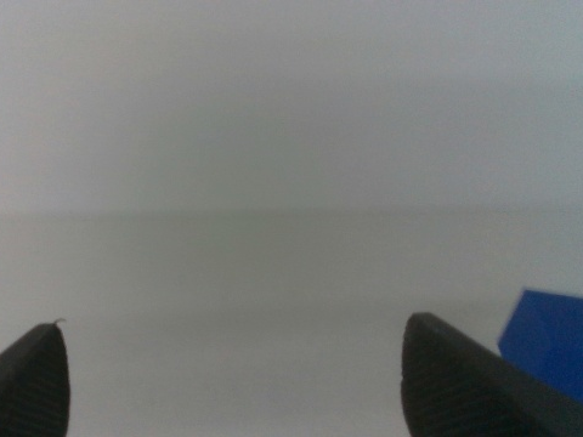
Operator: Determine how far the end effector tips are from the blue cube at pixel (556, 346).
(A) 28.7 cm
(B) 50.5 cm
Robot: (A)
